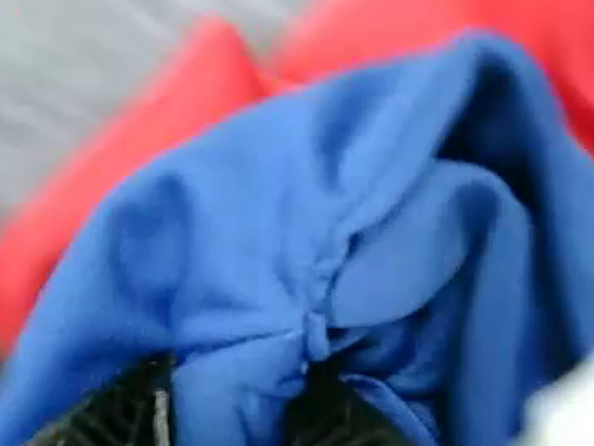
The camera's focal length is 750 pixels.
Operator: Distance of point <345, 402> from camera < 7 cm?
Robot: No.
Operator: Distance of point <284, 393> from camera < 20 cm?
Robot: Yes.
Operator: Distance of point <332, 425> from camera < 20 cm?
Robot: Yes.
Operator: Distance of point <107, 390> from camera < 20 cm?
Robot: Yes.
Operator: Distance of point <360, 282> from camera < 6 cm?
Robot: No.
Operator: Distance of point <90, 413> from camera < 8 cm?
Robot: No.
